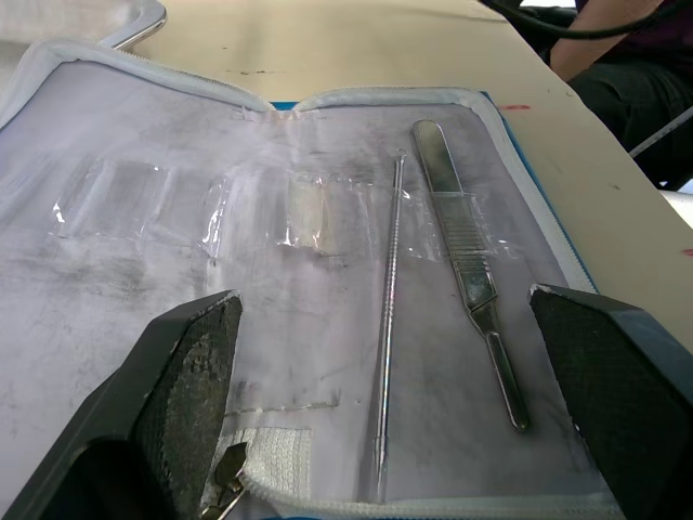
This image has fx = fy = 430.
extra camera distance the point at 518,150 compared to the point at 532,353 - 5.4 cm.
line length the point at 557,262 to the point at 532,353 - 2.8 cm.
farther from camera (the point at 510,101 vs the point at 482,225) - The point at 510,101.
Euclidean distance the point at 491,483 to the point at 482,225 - 6.5 cm.
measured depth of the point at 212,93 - 16.1 cm.
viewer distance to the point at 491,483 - 7.6 cm.
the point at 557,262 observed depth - 10.9 cm.
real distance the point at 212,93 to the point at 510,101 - 12.2 cm.
